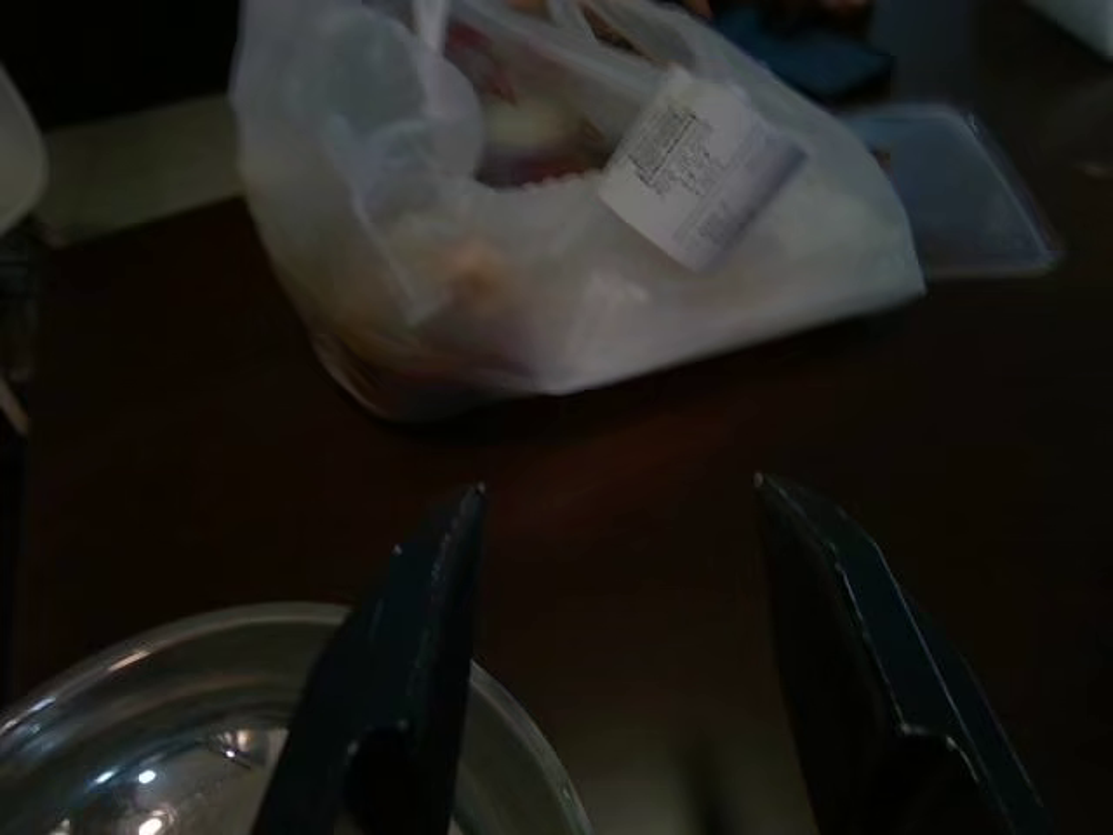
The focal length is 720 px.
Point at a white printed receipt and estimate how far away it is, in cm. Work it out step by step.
Position in the image: (703, 150)
Edge pixels: (642, 233), (748, 100)
Span in the image = √((748 - 642)² + (233 - 100)²) = 170 px
True span ≈ 5.4 cm
Depth = focal length · true span / span in the image = 720 · 5.4 / 170 = 22.9 cm
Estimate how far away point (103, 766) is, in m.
0.172
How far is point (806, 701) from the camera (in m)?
0.086
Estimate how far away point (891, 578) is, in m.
0.080
